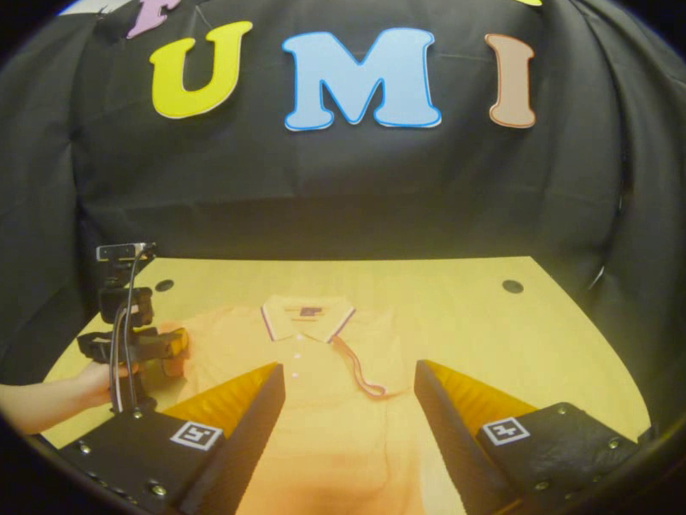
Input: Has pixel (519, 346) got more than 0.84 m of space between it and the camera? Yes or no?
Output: no
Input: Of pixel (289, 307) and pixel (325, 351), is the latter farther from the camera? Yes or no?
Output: no
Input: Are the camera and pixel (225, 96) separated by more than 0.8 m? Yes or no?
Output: no
